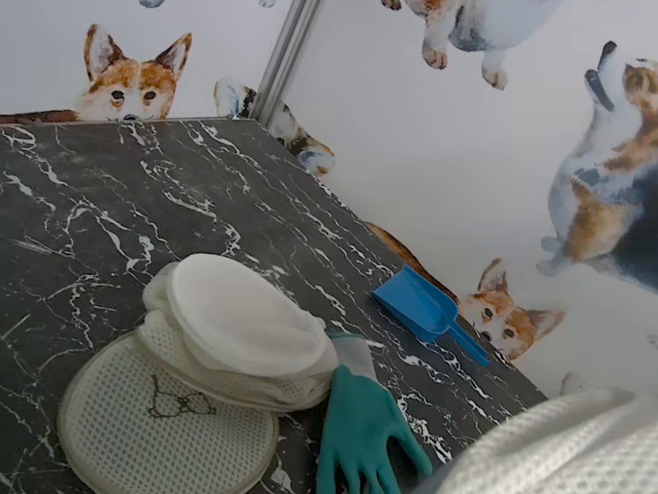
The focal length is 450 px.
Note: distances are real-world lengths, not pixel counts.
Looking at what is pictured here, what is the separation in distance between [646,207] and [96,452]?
2.252ft

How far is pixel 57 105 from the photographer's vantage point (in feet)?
2.04

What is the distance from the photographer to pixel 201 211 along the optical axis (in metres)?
0.61

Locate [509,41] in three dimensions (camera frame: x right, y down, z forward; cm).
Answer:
(26.5, -27.7, 64.9)

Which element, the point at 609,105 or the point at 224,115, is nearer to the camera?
the point at 609,105

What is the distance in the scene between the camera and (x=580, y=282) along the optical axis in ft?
2.16

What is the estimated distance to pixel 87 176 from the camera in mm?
559

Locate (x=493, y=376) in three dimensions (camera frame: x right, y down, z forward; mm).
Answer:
(249, 184, 640)

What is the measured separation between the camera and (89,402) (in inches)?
14.43

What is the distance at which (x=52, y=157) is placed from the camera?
0.56m

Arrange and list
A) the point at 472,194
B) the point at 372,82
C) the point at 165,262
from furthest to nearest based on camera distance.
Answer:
the point at 372,82, the point at 472,194, the point at 165,262

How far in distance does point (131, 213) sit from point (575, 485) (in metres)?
0.54

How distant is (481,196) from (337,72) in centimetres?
32.0

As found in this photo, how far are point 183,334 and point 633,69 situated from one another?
2.040 feet

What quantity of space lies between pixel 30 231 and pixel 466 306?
610 mm

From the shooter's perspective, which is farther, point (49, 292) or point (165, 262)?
point (165, 262)

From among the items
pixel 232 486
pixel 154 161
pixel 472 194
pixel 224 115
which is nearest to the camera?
pixel 232 486

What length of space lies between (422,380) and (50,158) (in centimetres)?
47.8

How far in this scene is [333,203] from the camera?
2.579 feet

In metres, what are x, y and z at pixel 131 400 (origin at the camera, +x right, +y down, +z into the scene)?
(-0.150, 0.115, 0.379)

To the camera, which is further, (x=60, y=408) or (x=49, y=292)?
(x=49, y=292)

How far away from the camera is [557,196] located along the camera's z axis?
0.65 meters

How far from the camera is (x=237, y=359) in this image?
0.40m
